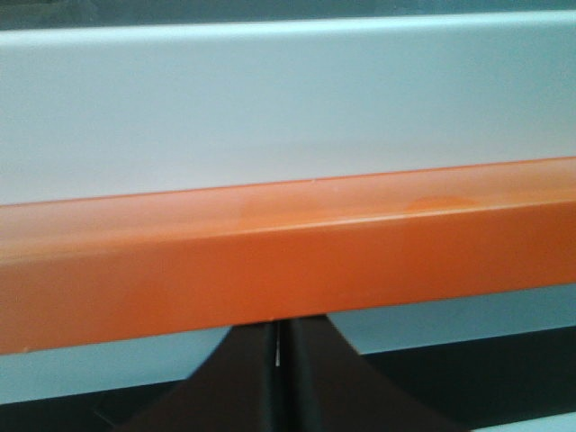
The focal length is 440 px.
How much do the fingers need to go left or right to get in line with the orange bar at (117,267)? Left: 32 millimeters.
